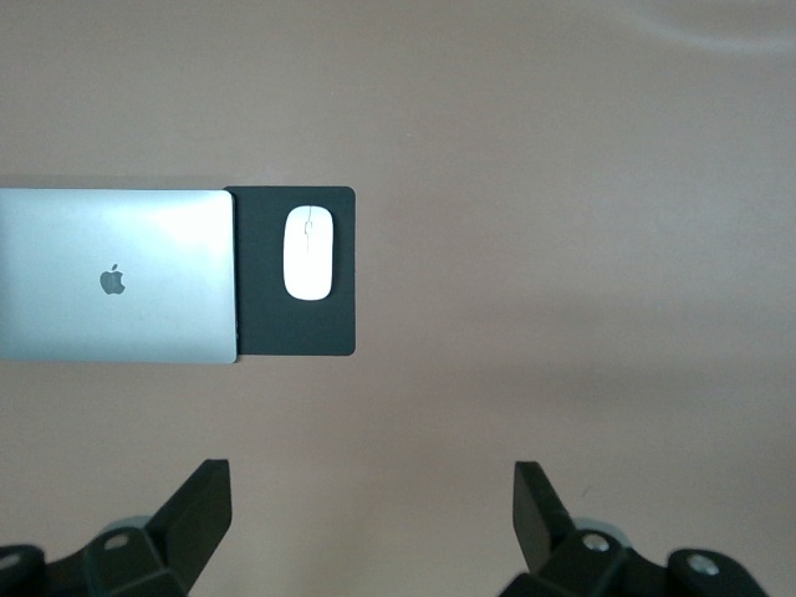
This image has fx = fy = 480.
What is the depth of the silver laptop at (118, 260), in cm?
58.4
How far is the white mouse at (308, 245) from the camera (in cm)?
57.1
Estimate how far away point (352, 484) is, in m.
0.623
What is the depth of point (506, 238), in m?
0.588
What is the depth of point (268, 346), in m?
0.602
